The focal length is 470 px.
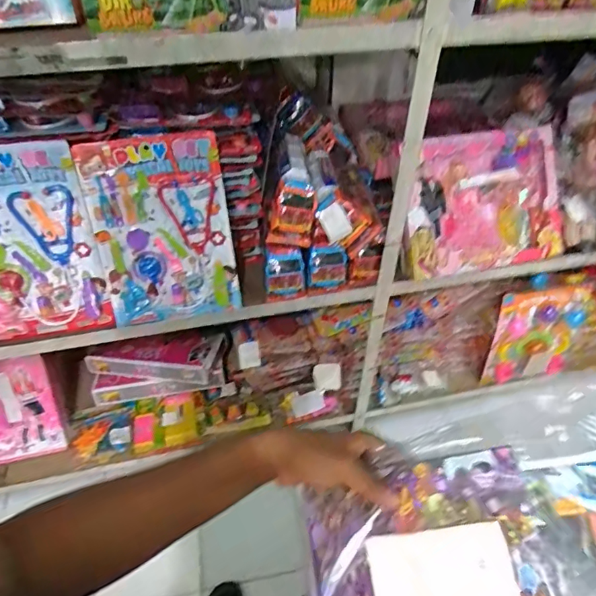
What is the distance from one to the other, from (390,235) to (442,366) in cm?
78.1

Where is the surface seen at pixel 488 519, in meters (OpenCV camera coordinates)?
(0.150, 0.175, 0.371)

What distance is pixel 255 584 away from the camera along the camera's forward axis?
1301 mm

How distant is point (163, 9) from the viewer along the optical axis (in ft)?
2.32

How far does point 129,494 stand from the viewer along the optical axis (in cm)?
41.5

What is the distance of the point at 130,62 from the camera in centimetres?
70.2

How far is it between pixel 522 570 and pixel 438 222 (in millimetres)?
913

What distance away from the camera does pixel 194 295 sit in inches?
42.18

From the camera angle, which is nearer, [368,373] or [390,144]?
[390,144]

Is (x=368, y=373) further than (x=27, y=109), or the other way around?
(x=368, y=373)

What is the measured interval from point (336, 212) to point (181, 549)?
101.3cm

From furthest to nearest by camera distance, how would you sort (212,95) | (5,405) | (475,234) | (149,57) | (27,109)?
(5,405) > (475,234) > (212,95) > (27,109) > (149,57)

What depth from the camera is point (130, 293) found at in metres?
1.05

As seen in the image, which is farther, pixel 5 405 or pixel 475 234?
pixel 5 405

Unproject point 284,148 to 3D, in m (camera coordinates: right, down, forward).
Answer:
(-0.032, -0.349, 1.092)

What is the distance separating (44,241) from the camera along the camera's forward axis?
1.00 meters

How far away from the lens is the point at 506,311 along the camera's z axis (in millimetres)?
1444

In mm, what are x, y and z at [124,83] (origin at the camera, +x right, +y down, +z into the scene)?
(-325, -403, 880)

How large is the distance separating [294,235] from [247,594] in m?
1.00

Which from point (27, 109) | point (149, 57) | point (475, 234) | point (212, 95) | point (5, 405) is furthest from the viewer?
point (5, 405)

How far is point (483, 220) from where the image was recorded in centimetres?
120.7

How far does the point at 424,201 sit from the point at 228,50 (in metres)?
0.60

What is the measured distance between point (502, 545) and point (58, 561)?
0.36 metres
